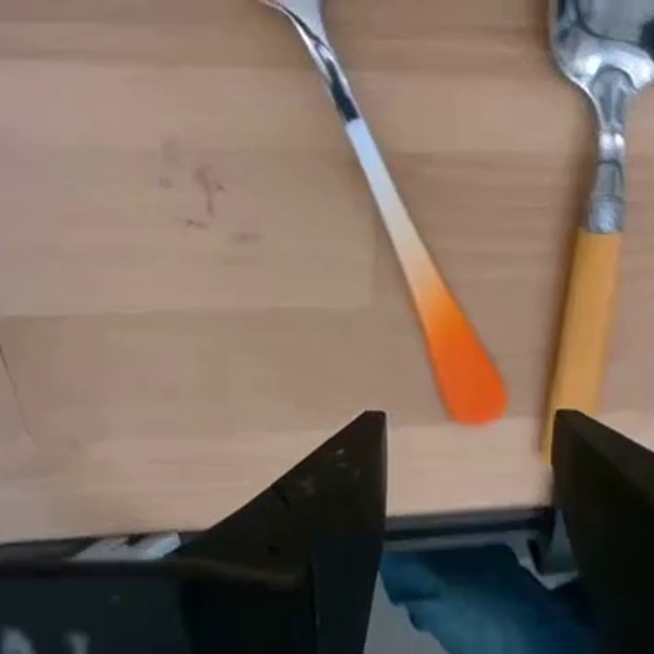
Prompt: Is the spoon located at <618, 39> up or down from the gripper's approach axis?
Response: up

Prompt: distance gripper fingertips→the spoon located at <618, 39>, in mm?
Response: 125

